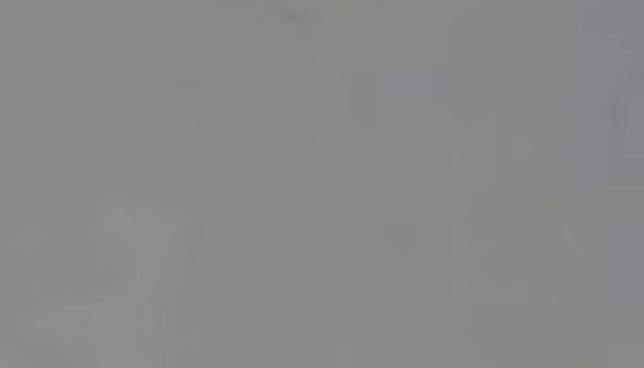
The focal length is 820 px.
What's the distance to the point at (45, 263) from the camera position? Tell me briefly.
That's 44.9 centimetres.
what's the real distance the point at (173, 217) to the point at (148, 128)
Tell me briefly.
It comes to 4.9 centimetres.
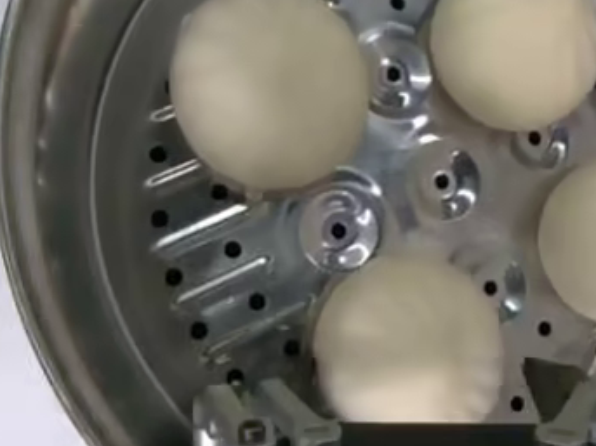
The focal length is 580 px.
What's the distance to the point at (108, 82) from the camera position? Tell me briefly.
That's 21.6 centimetres.
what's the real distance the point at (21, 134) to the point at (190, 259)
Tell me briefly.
It comes to 7.5 centimetres.
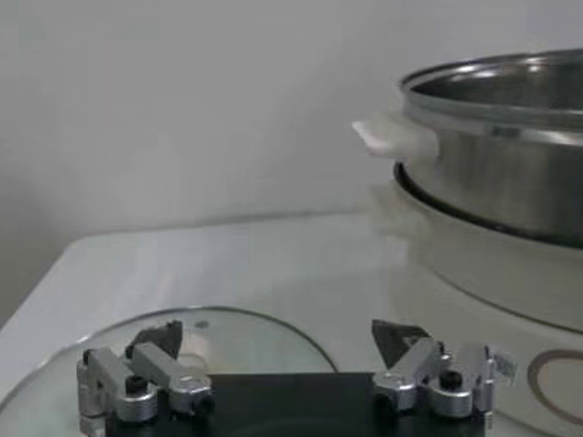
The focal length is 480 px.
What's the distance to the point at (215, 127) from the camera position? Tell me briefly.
That's 64.9 centimetres.
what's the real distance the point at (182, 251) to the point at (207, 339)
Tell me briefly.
It comes to 21.4 centimetres.
